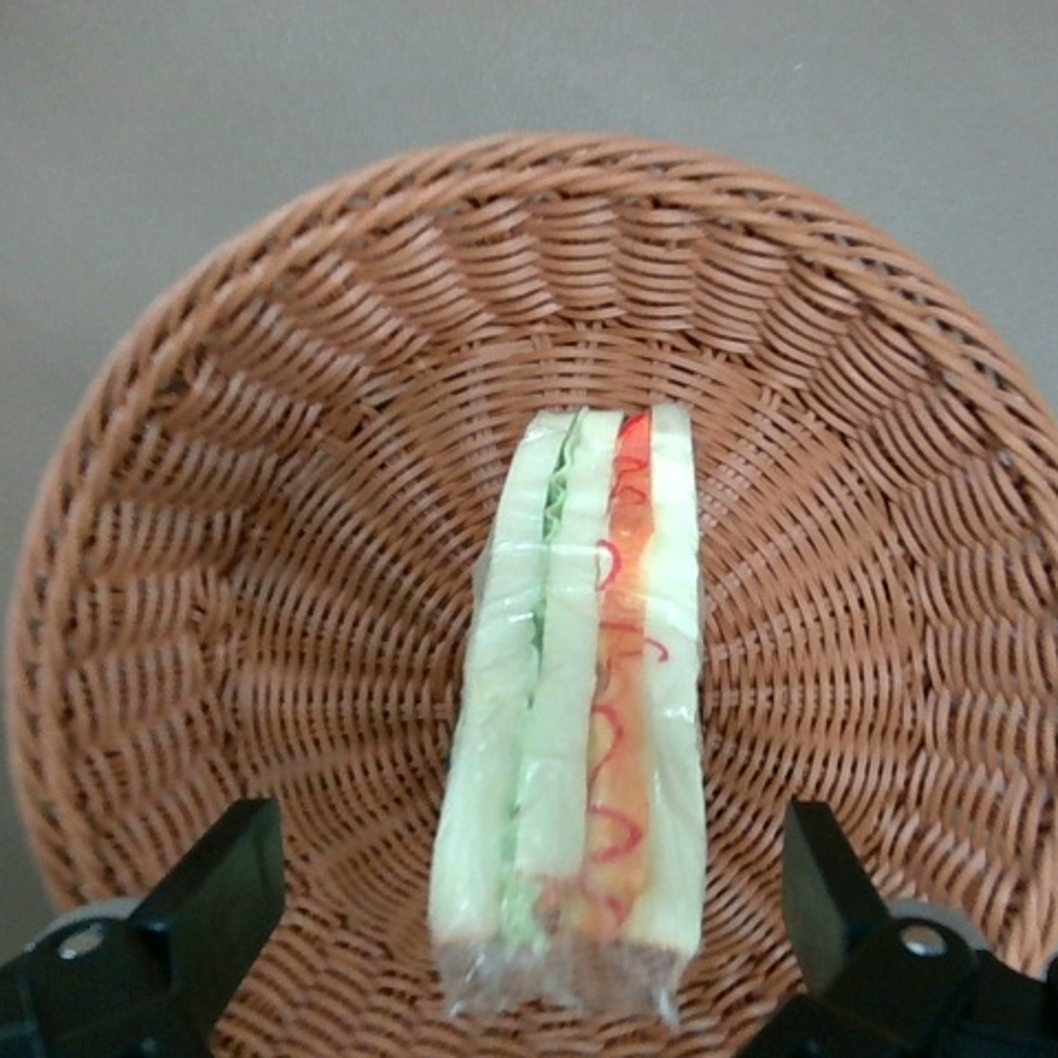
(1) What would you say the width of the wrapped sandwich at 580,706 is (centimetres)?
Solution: Roughly 5.0 centimetres
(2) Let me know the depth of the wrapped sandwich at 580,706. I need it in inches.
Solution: Roughly 6.8 inches
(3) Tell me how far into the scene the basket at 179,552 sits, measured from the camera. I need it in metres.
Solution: Roughly 0.249 metres
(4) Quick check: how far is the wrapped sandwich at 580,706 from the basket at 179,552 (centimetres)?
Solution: Roughly 14.6 centimetres
